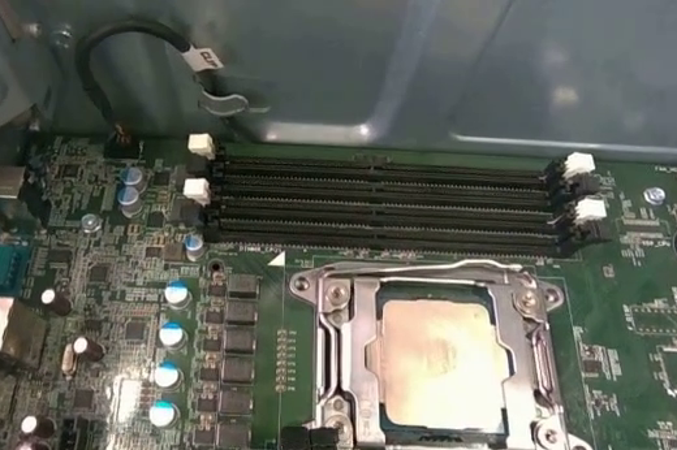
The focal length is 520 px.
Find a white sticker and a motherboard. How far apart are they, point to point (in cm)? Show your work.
White sticker: pixel (201, 59), depth ~ 17.9 cm
Motherboard: pixel (175, 363), depth ~ 17.8 cm
Difference in the image plane ~ 10.6 cm
Depth difference = 17.9 - 17.8 = 0.1 cm
Straight-line distance = sqrt(difference in the image plane**2 + depth difference**2) = sqrt(10.6**2 + 0.1**2) = 10.6 cm
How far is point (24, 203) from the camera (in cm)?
18.0
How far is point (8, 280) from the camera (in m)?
0.181
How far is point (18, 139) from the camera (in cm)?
20.3
